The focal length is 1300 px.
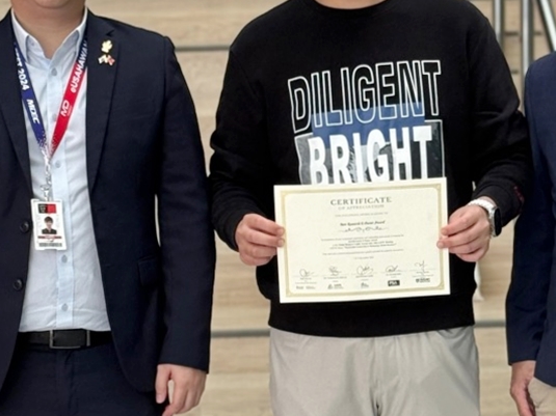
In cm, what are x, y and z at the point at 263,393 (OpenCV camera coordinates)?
(-4, 52, 367)

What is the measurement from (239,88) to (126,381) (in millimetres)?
529

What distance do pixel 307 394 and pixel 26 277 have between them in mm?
499

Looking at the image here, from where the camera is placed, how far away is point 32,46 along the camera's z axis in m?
2.24

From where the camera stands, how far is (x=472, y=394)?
7.11ft

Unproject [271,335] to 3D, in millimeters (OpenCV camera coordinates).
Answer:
(-10, 221, 2255)

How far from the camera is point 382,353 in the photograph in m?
2.12

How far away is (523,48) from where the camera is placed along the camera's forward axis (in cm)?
415

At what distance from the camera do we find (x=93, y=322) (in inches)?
86.3

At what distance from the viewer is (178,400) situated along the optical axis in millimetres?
2223

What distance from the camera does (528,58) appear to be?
417 centimetres

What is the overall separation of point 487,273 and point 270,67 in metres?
2.04

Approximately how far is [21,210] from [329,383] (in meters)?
0.58

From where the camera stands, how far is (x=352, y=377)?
2.13 meters

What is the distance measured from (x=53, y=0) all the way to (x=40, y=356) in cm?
59

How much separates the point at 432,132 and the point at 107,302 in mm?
608

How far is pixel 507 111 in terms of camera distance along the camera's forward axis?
2160mm

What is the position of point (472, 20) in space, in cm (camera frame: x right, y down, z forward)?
(33, -32, 217)
